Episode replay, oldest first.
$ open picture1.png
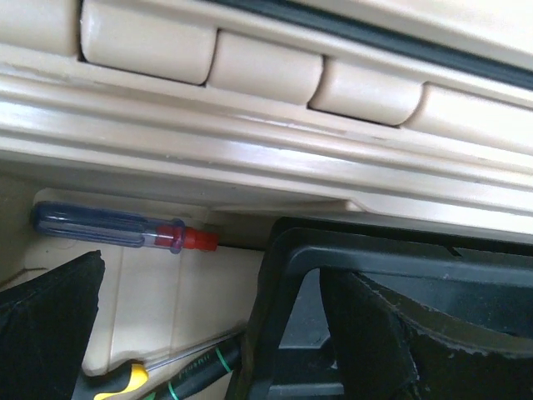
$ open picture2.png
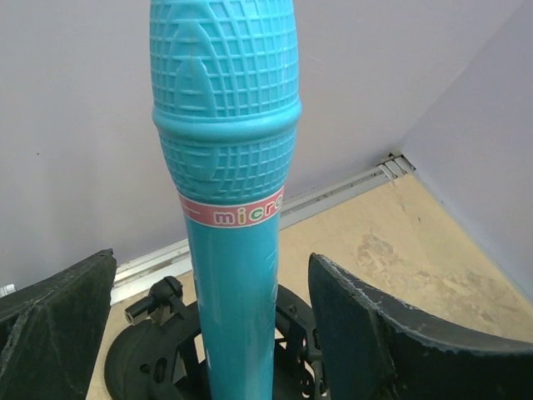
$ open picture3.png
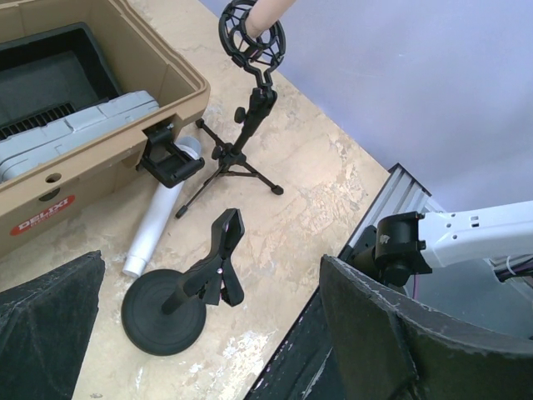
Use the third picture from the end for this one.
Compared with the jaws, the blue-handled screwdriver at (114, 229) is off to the left.
